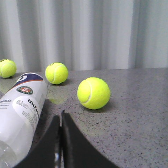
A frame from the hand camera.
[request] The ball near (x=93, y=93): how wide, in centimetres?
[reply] About 6.5 centimetres.
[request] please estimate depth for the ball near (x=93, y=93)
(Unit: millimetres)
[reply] It's roughly 329 millimetres from the lens.
